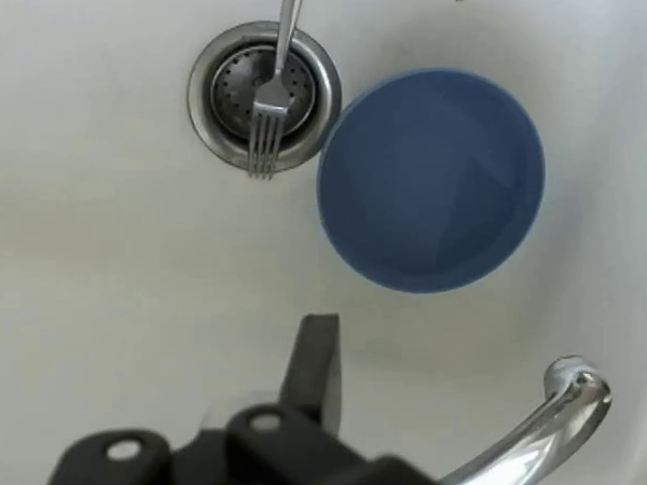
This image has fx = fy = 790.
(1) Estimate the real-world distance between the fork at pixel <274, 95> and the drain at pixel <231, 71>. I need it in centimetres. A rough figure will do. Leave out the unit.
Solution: 4
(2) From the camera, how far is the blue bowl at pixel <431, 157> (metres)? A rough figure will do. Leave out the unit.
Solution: 0.60
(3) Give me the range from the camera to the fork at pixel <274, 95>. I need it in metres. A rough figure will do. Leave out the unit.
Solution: 0.59
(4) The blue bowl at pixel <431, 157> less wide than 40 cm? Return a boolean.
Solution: True
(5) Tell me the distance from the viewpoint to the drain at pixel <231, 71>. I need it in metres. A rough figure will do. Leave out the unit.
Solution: 0.58
